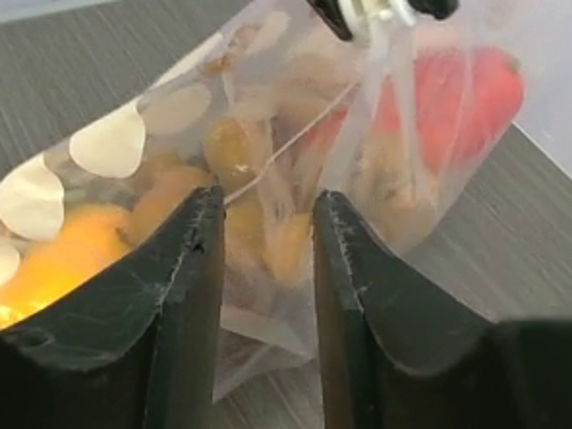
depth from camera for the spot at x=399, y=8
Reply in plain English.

Depth: 0.107 meters.

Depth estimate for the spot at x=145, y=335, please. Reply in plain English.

Maybe 0.079 meters.

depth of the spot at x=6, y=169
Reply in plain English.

About 0.406 meters from the camera.

